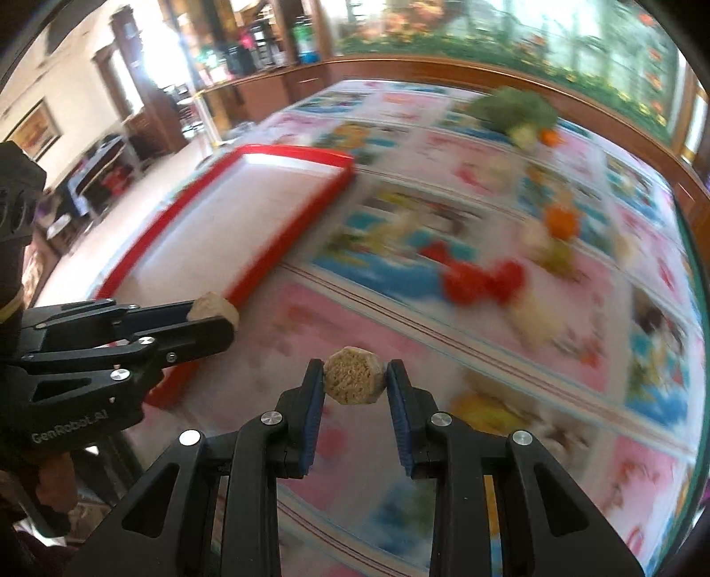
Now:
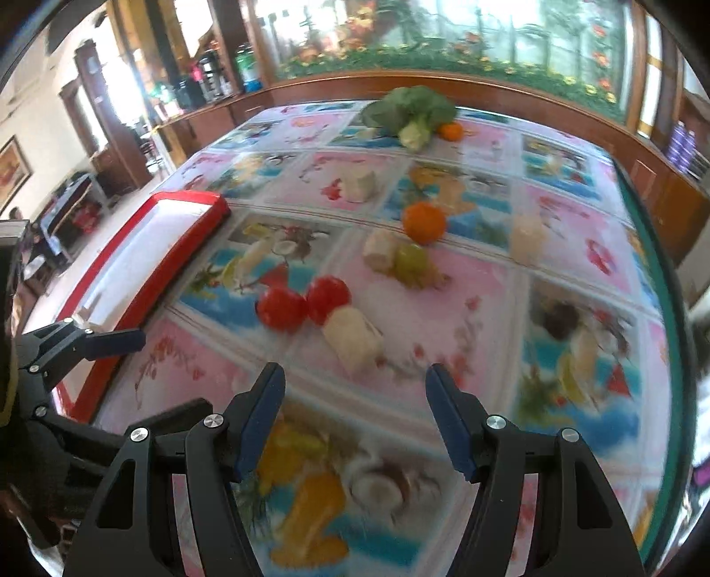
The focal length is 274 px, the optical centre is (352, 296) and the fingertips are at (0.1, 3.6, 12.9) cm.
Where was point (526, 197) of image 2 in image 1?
[615, 212]
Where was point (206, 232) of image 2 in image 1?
[336, 193]
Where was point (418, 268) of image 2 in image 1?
[566, 263]
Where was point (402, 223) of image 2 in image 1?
[541, 220]
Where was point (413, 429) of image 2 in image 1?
[574, 400]
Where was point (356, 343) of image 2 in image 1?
[546, 324]
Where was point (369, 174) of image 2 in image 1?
[502, 166]
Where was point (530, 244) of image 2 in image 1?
[626, 255]
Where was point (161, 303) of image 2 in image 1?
[282, 266]
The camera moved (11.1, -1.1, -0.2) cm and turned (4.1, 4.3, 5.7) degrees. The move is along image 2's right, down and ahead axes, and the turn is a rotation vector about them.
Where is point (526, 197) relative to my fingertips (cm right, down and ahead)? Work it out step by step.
In image 1: (615, 212)
Lens distortion: too large to triangulate
Estimated depth ≈ 24.1 cm
Right of the camera ≈ 19.0 cm
Down from the camera ≈ -10.8 cm
From the fingertips = (right, down, depth) − fingertips = (19.0, -10.8, 24.1) − (0.1, 3.6, 12.9) = (18.9, -14.4, 11.2) cm
Would the fingertips close on that exact spot? no
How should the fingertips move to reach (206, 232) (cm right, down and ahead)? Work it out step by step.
In image 1: (336, 193)
Lens distortion: too large to triangulate
Estimated depth ≈ 25.5 cm
Right of the camera ≈ -15.5 cm
Down from the camera ≈ -6.7 cm
From the fingertips = (right, down, depth) − fingertips = (-15.5, -6.7, 25.5) − (0.1, 3.6, 12.9) = (-15.6, -10.3, 12.6) cm
Would the fingertips close on that exact spot? no
